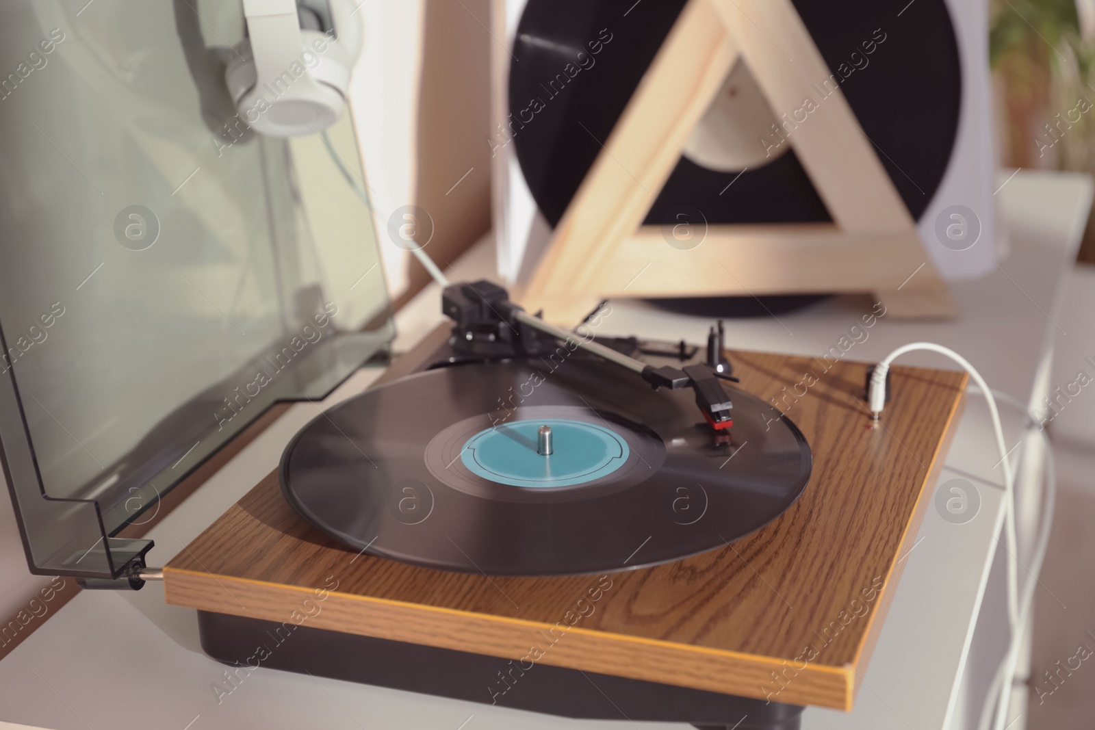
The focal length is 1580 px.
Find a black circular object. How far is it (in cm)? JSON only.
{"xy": [539, 527], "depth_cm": 83.6}
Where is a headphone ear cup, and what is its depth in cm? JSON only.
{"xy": [289, 92], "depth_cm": 102.2}
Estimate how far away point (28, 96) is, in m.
0.88
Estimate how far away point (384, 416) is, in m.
0.96
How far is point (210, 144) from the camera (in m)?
1.03
